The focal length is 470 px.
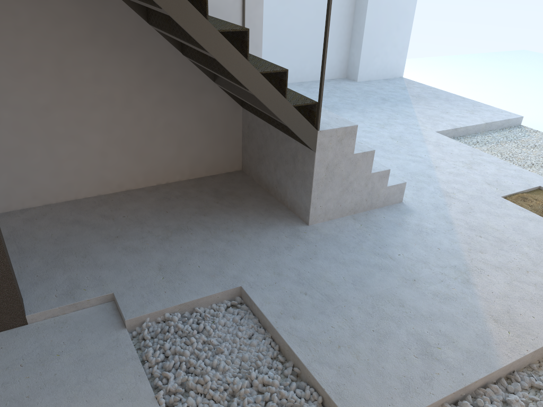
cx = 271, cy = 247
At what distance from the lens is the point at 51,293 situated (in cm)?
273

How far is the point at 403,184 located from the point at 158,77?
2099 millimetres

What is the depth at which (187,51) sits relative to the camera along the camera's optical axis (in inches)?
136

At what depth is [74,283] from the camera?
2.82 meters

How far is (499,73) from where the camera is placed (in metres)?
12.1

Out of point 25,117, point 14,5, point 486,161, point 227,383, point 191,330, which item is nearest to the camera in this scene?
point 227,383

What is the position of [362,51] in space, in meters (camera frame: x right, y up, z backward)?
(1.41, 3.04, -7.26)

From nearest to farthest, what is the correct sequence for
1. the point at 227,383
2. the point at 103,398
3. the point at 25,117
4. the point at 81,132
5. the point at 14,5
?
the point at 103,398, the point at 227,383, the point at 14,5, the point at 25,117, the point at 81,132

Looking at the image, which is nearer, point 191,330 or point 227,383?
point 227,383

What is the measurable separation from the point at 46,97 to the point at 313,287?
2.27m

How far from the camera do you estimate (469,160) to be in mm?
4780

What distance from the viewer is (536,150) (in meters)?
5.44

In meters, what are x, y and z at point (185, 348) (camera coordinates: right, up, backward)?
(-0.45, -0.53, -2.47)

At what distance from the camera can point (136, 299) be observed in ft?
8.90

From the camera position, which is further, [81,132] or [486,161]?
[486,161]

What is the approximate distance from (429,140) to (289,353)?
12.1ft

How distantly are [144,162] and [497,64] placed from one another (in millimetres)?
12644

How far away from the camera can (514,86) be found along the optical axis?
11011 mm

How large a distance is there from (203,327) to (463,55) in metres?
14.5

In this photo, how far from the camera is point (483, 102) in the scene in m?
9.64

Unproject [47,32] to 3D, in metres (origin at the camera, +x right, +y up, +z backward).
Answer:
(-1.47, 1.42, -3.08)

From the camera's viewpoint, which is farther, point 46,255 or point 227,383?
point 46,255

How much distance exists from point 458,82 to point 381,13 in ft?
15.9
